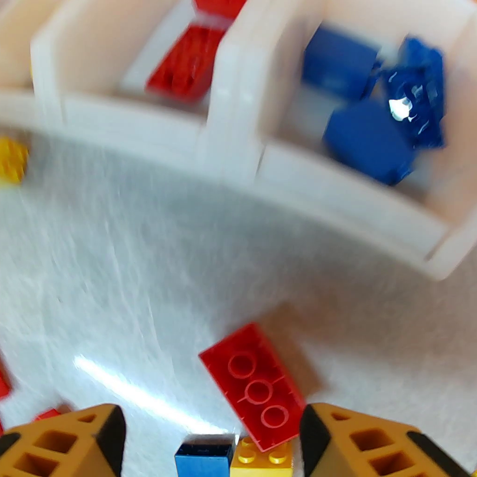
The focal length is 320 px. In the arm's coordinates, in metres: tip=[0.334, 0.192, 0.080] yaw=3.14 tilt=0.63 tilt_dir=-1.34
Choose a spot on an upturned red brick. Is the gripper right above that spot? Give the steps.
Upturned red brick: at (258, 387)
Where the gripper would land: (229, 372)
Error right in the picture ≈ 0.014 m
Error up in the picture ≈ -0.008 m
Picture right, in the arm's axes = (cos(yaw), sin(yaw)) = (cos(3.14), sin(3.14)) = (-1.000, 0.002)
Picture up, in the arm's axes = (-sin(yaw), cos(yaw)) = (-0.002, -1.000)
Move = error right · picture right + error up · picture up = 0.014 · (-1.000, 0.002) + (-0.008) · (-0.002, -1.000) = (-0.014, 0.008) m
Goal = tip + move = (0.334, 0.192) + (-0.014, 0.008) = (0.320, 0.200) m
Distance to move = √((-0.014)² + 0.008²) = 0.016 m
Lined up (within 0.02 m)? 0.016 < 0.02, so yes
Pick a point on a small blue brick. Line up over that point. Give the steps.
Small blue brick: at (204, 459)
Where the gripper would land: (229, 372)
Error right in the picture ≈ -0.015 m
Error up in the picture ≈ -0.056 m
Picture right, in the arm's axes = (cos(yaw), sin(yaw)) = (cos(3.14), sin(3.14)) = (-1.000, 0.002)
Picture up, in the arm's axes = (-sin(yaw), cos(yaw)) = (-0.002, -1.000)
Move = error right · picture right + error up · picture up = -0.015 · (-1.000, 0.002) + (-0.056) · (-0.002, -1.000) = (0.015, 0.056) m
Goal = tip + move = (0.334, 0.192) + (0.015, 0.056) = (0.349, 0.248) m
Distance to move = √(0.015² + 0.056²) = 0.058 m
Already lined up (within 0.02 m)? 0.058 ≥ 0.02, so no
